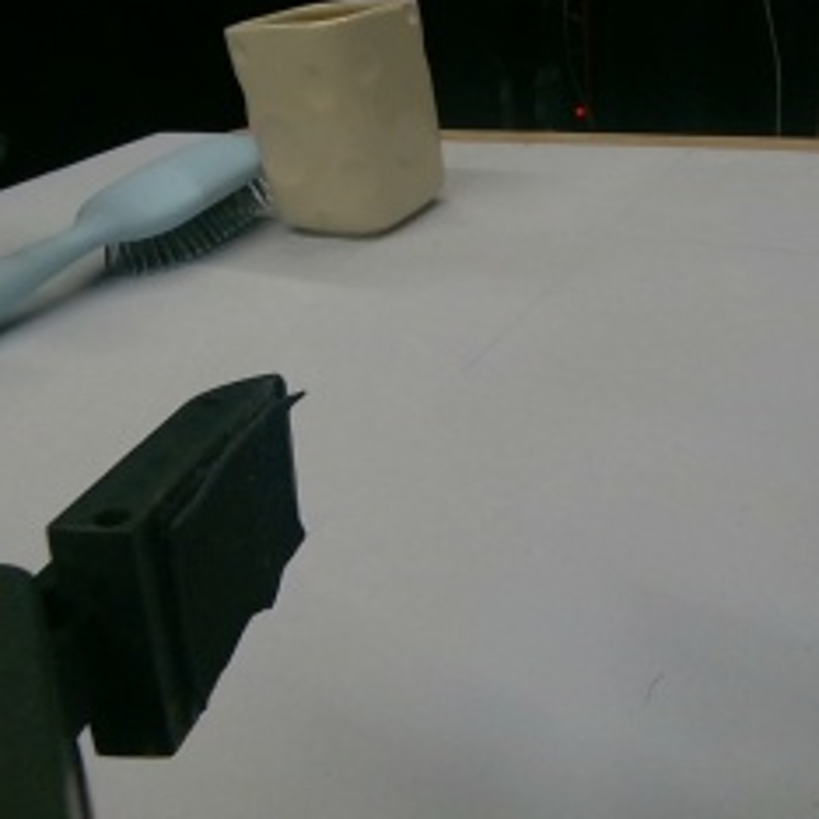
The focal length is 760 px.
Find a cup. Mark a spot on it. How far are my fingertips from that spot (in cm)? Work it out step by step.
Where the fingertips would meet: at (573, 443), depth ≈ 11.2 cm
Cup: at (327, 57), depth ≈ 35.6 cm
Forward = object depth - fingertip depth = 35.6 - 11.2 = 24.4 cm
Right of the fingertips ≈ -9.6 cm
Down from the fingertips ≈ -16.7 cm
Distance = sqrt(forward^2 + right^2 + down^2) = sqrt(24.4^2 + (-9.6)^2 + (-16.7)^2) = 31.1 cm
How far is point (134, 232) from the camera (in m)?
0.39
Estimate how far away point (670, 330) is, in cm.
29.1
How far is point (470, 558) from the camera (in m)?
0.20
